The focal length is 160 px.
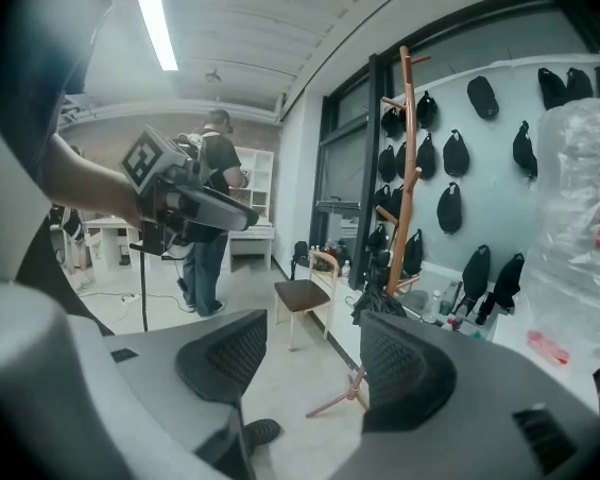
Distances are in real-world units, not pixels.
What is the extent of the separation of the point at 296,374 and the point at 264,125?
3355 millimetres

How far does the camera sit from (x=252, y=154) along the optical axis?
2356 millimetres

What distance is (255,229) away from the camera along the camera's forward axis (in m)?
2.29

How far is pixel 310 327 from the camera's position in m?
1.35

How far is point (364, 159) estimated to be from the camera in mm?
1224

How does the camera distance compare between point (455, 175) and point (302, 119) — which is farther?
point (302, 119)

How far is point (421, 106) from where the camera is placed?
2.191ft

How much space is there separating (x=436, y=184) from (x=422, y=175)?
0.11 metres

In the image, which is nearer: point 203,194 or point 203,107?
point 203,194

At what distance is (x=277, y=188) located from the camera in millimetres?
2646

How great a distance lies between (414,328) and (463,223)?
3.201ft

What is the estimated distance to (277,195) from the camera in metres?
2.61

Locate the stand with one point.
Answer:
[407,172]

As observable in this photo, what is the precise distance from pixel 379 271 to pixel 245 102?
324.4 cm

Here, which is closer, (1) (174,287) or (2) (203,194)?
(2) (203,194)

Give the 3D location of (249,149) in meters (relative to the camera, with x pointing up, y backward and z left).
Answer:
(1.439, -2.318, 0.835)

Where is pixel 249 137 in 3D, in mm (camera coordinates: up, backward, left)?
(1741, -2422, 900)

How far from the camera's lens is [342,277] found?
1522 millimetres

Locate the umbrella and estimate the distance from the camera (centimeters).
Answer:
[382,302], 45.6 centimeters
